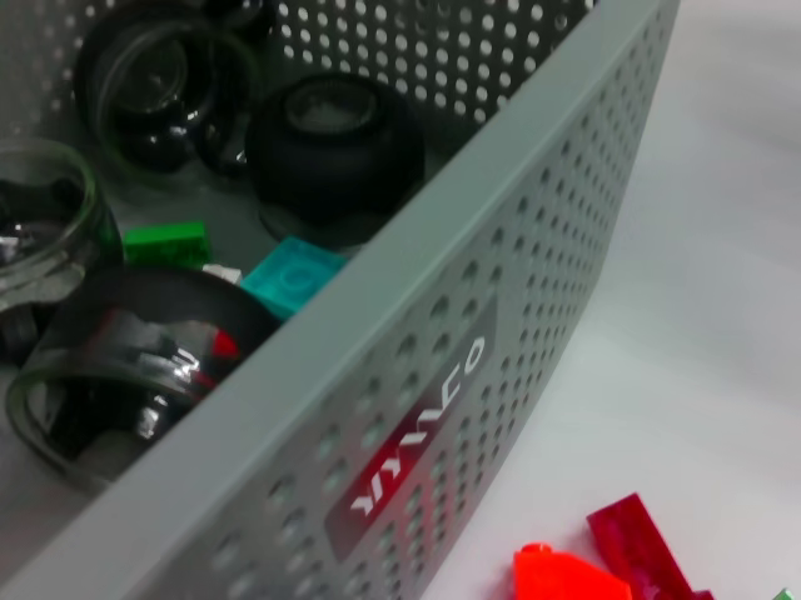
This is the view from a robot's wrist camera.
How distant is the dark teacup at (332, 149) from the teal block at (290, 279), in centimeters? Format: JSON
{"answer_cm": 5.2}
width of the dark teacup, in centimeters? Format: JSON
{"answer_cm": 7.1}
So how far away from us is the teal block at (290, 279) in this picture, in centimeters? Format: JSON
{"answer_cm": 29.4}
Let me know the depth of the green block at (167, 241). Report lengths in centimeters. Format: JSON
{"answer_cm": 30.6}
